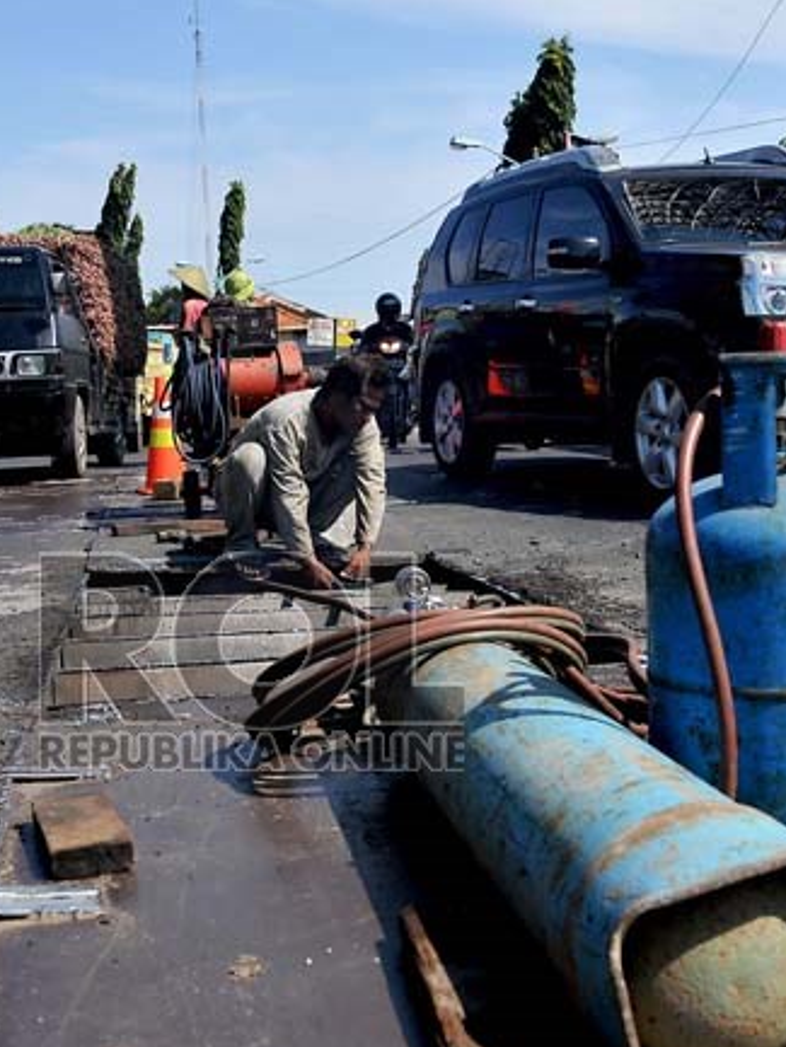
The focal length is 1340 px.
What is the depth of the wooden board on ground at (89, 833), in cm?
294.1
